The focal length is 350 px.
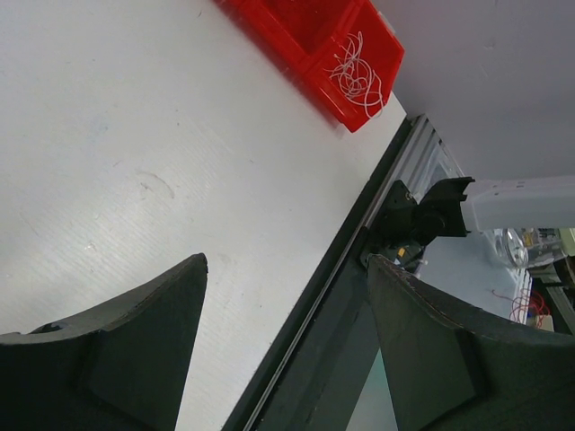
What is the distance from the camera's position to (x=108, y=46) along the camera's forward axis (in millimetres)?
366

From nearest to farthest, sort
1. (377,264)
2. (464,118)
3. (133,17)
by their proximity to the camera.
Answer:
1. (377,264)
2. (133,17)
3. (464,118)

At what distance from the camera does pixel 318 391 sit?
1.487 feet

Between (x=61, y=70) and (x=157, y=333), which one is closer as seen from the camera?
(x=157, y=333)

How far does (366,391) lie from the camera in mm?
505

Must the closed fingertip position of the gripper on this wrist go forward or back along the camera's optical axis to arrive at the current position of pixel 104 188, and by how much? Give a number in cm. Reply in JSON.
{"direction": "forward", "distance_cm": 19.2}

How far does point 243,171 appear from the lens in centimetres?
44.5

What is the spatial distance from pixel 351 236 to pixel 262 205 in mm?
172

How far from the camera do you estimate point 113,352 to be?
0.240 ft

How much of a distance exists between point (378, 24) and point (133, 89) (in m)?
0.407

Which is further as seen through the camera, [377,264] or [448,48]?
[448,48]

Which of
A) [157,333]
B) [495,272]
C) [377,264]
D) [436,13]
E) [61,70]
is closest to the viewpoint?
[157,333]

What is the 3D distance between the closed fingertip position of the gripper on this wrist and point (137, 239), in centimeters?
25.3

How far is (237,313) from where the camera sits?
1.337 ft

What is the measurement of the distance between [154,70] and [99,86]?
6.6 cm

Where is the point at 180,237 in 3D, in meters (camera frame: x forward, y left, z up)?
(0.381, 0.118, -0.018)

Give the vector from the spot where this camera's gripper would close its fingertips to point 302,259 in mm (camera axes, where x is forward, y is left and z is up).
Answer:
(332, -19, -35)

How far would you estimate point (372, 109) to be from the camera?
53.1 centimetres

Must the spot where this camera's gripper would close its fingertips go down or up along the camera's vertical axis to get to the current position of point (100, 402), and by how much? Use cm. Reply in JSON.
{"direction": "down", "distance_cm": 1.9}

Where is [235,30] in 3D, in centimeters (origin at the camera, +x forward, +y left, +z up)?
(47.6, 7.3, 26.0)

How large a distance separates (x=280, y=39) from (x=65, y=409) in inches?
19.66

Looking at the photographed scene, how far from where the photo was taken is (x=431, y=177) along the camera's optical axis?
72.6 cm

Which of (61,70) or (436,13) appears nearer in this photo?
(61,70)

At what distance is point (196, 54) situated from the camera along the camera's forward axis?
431mm

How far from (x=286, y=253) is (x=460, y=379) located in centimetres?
39.7

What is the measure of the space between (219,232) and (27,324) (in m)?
0.197

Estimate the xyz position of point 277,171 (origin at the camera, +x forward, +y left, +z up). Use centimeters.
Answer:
(48.0, 1.7, 6.8)
